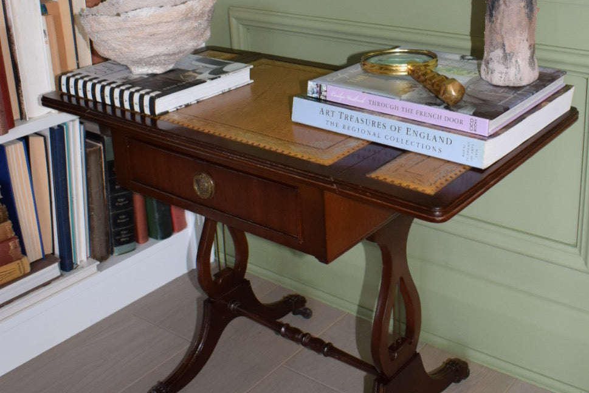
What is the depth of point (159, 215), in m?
2.27
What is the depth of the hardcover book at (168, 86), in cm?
165.1
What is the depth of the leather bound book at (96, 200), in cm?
212.9
